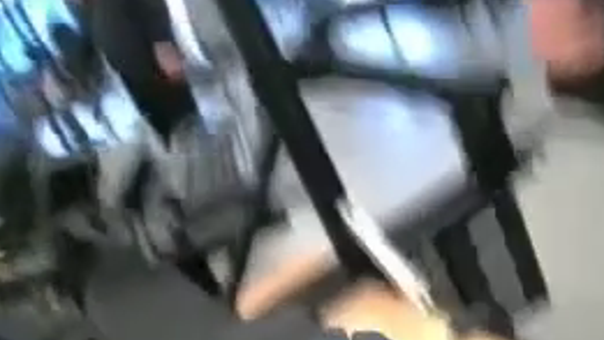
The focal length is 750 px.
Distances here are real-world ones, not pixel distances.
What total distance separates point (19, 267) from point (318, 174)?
382mm

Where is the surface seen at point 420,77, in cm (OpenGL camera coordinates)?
(15.4, 12.0, -100.4)

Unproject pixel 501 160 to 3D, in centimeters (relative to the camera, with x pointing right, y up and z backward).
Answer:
(26.1, 1.1, -99.8)

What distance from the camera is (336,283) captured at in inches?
36.59

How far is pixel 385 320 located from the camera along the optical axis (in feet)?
2.714

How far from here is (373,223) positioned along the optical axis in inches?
34.94

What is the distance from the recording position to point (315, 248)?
1.023m

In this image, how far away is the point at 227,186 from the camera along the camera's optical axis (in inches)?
46.40

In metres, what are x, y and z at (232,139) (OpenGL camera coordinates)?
(-0.132, 0.055, -1.424)

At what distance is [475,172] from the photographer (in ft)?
3.357

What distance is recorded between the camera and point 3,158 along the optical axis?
65.1cm

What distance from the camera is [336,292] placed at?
92.4 centimetres

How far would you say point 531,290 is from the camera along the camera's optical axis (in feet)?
3.313
